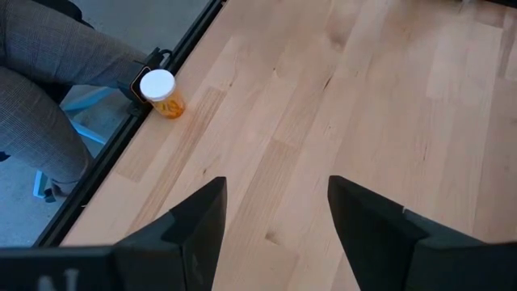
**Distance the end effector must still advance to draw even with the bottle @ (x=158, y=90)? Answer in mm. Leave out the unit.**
248

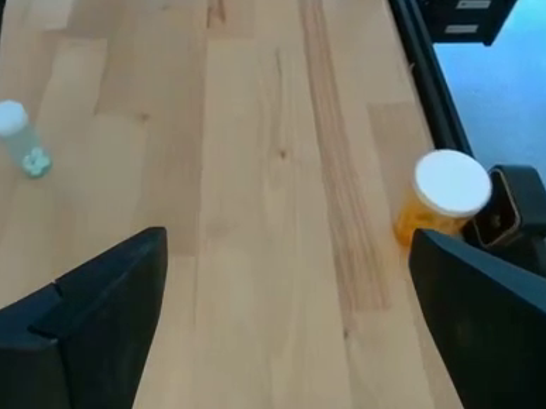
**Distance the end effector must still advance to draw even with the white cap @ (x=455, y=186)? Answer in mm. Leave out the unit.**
159

